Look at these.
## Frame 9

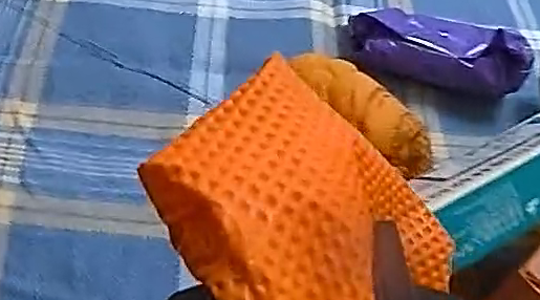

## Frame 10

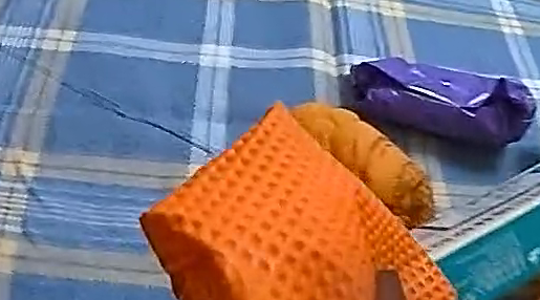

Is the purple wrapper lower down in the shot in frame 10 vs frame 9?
Yes

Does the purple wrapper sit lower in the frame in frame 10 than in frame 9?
Yes

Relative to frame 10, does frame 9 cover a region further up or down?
Down

